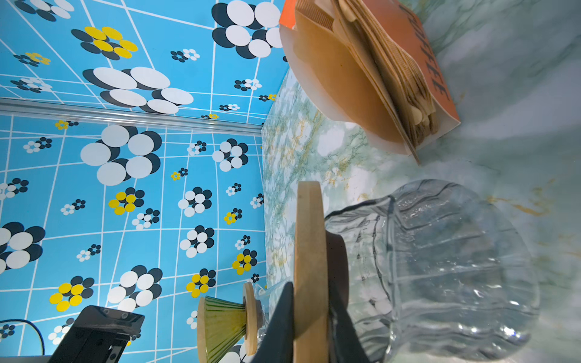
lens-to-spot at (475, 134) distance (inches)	5.5
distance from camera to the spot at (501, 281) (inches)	4.9
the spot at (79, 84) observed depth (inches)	23.4
